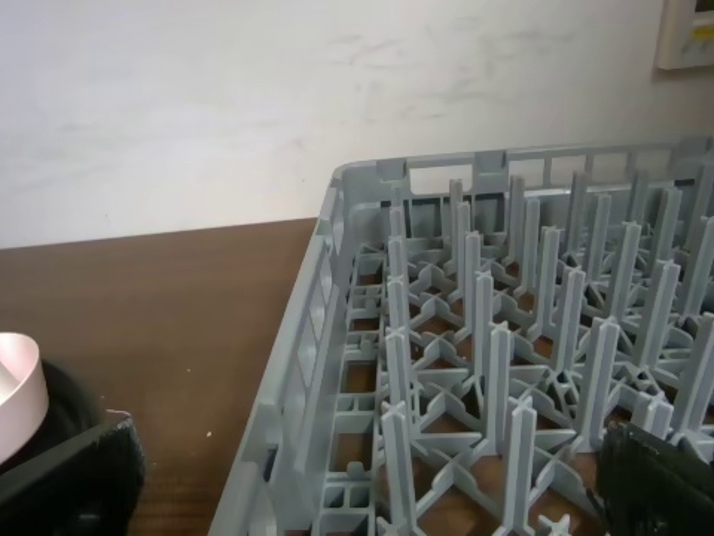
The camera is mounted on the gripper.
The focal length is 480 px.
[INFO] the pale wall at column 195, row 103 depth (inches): 22.2
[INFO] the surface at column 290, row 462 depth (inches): 8.6
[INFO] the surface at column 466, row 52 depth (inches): 20.8
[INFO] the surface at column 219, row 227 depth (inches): 25.3
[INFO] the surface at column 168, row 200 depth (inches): 24.6
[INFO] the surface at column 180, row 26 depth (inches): 20.7
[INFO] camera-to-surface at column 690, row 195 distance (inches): 17.1
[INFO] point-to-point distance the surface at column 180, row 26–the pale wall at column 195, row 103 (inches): 3.2
